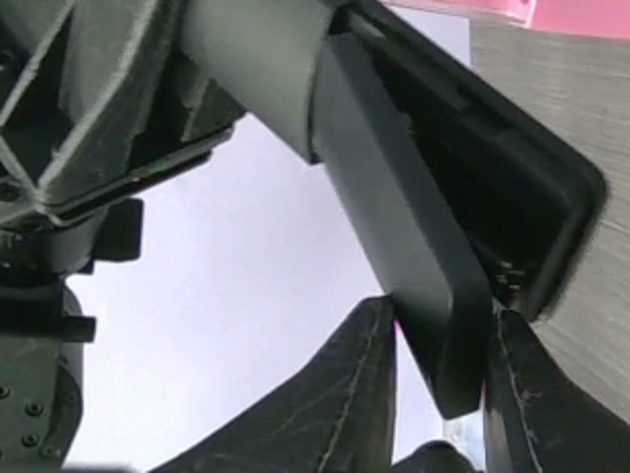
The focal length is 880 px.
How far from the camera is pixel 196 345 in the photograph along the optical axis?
2.468 ft

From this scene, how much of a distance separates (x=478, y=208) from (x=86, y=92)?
11.2 centimetres

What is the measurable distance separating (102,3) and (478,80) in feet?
0.30

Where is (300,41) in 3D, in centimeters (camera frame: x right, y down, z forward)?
(-0.2, -3.5, 16.2)

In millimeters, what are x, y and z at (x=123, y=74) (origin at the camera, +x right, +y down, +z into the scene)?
(-40, -35, 198)

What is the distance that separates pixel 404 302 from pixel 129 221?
0.784ft

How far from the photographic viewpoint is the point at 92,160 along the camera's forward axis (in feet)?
0.73

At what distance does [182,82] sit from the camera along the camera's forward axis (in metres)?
0.23

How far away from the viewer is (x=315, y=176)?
2.400ft

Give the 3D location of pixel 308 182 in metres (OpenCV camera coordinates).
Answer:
(-0.002, -0.044, 0.732)

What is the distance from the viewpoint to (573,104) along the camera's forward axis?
1.617ft

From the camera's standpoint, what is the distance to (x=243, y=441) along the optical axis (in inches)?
3.49

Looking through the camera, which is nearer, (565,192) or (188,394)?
(565,192)

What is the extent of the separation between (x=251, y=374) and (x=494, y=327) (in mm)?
658

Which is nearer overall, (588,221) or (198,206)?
(588,221)

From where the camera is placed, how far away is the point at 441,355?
0.13m

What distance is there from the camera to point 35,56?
21.8 cm

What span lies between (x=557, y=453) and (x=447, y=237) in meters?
0.06

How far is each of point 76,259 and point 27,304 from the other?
0.093ft

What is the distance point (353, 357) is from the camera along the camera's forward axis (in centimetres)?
11.4

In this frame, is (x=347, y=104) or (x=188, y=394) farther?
(x=188, y=394)
